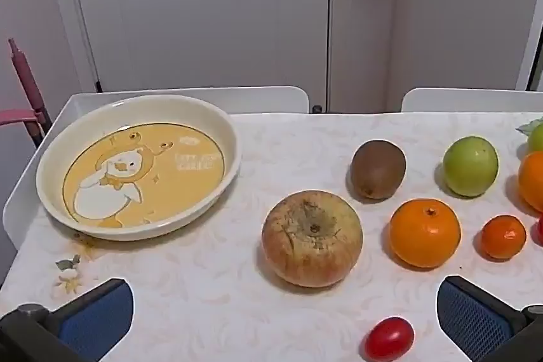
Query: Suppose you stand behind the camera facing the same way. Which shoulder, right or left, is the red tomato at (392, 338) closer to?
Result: Right
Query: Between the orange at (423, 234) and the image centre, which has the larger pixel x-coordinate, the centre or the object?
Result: The object
